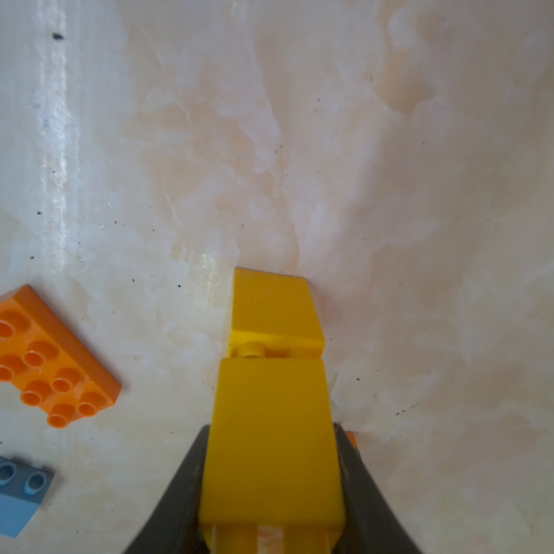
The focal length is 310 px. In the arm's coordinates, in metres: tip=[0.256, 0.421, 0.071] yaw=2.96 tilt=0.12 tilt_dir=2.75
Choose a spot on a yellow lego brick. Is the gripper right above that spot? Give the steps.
Yellow lego brick: pixel (272, 481)
Spot straight below the gripper: (254, 321)
Error right in the image ≈ -0.002 m
Error up in the image ≈ 0.019 m, ignoring height (the point only appears below the landing spot because of the viewpoint)
Image right, in the arm's axes = (cos(yaw), sin(yaw)) = (cos(2.96), sin(2.96)) = (-0.984, 0.181)
Image up, in the arm's axes = (-sin(yaw), cos(yaw)) = (-0.181, -0.984)
Move = error right × image right + error up × image up = -0.002 × (-0.984, 0.181) + 0.019 × (-0.181, -0.984) = (-0.001, -0.019) m
Target = tip + move = (0.256, 0.421) + (-0.001, -0.019) = (0.255, 0.402) m
Length of the move = √((-0.001)² + (-0.019)²) = 0.019 m
Lined up (within 0.02 m)? 0.019 < 0.02, so yes
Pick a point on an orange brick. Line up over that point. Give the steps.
Orange brick: pixel (14, 331)
Spot straight below the gripper: (254, 321)
Error right in the image ≈ -0.096 m
Error up in the image ≈ 0.011 m, ignoring height (the point only appears below the landing spot because of the viewpoint)
Image right, in the arm's axes = (cos(yaw), sin(yaw)) = (cos(2.96), sin(2.96)) = (-0.984, 0.181)
Image up, in the arm's axes = (-sin(yaw), cos(yaw)) = (-0.181, -0.984)
Move = error right × image right + error up × image up = -0.096 × (-0.984, 0.181) + 0.011 × (-0.181, -0.984) = (0.092, -0.028) m
Target = tip + move = (0.256, 0.421) + (0.092, -0.028) = (0.348, 0.393) m
Length of the move = √(0.092² + (-0.028)²) = 0.096 m
Lined up to begin with (within 0.02 m)? 0.096 ≥ 0.02, so no
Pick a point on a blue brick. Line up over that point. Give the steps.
Blue brick: pixel (4, 502)
Spot straight below the gripper: (254, 321)
Error right in the image ≈ -0.138 m
Error up in the image ≈ -0.095 m
Image right, in the arm's axes = (cos(yaw), sin(yaw)) = (cos(2.96), sin(2.96)) = (-0.984, 0.181)
Image up, in the arm's axes = (-sin(yaw), cos(yaw)) = (-0.181, -0.984)
Move = error right × image right + error up × image up = -0.138 × (-0.984, 0.181) + (-0.095) × (-0.181, -0.984) = (0.153, 0.069) m
Target = tip + move = (0.256, 0.421) + (0.153, 0.069) = (0.409, 0.490) m
Length of the move = √(0.153² + 0.069²) = 0.168 m
Lined up to begin with (within 0.02 m)? 0.168 ≥ 0.02, so no
